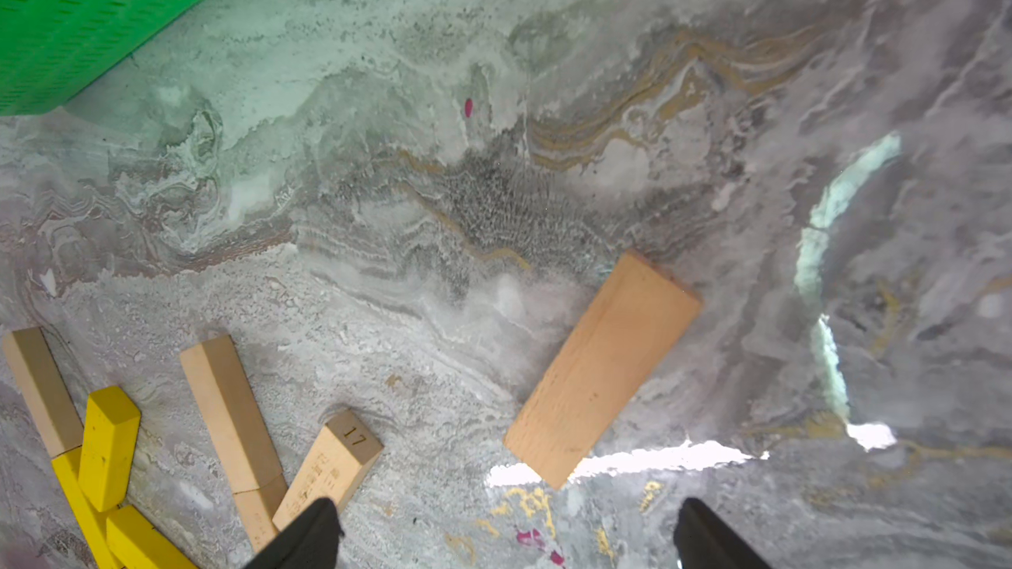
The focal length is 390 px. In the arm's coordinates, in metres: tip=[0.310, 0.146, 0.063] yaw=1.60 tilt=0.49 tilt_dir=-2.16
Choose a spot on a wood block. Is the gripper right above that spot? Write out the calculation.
Wood block: at (602, 375)
Where the gripper would land: (549, 444)
Error right in the picture ≈ 0.016 m
Error up in the picture ≈ 0.025 m
Picture right, in the arm's axes = (cos(yaw), sin(yaw)) = (cos(1.60), sin(1.60)) = (-0.029, 1.000)
Picture up, in the arm's axes = (-sin(yaw), cos(yaw)) = (-1.000, -0.029)
Move = error right × picture right + error up × picture up = 0.016 × (-0.029, 1.000) + 0.025 × (-1.000, -0.029) = (-0.025, 0.015) m
Goal = tip + move = (0.310, 0.146) + (-0.025, 0.015) = (0.285, 0.161) m
Distance to move = √((-0.025)² + 0.015²) = 0.029 m
Lined up (within 0.02 m)? 0.029 ≥ 0.02, so no
